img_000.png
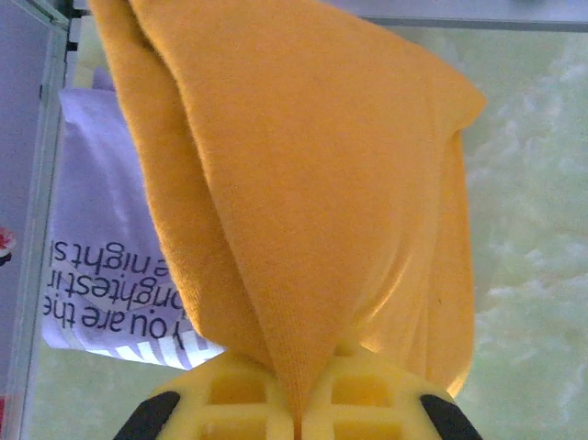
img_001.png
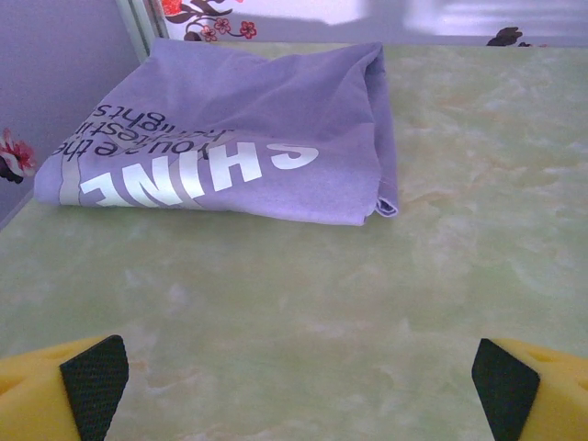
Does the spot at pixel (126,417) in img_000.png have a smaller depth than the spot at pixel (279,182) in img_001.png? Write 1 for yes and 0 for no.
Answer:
0
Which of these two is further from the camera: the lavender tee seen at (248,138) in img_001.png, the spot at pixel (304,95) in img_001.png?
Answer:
the spot at pixel (304,95) in img_001.png
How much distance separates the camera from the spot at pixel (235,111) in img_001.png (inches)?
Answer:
10.3 inches
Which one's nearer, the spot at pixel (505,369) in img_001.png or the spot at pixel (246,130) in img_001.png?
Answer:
the spot at pixel (505,369) in img_001.png
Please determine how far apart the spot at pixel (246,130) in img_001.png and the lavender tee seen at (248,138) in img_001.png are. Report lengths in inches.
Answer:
1.0 inches
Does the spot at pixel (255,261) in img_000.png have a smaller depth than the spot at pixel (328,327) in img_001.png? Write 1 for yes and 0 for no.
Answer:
1
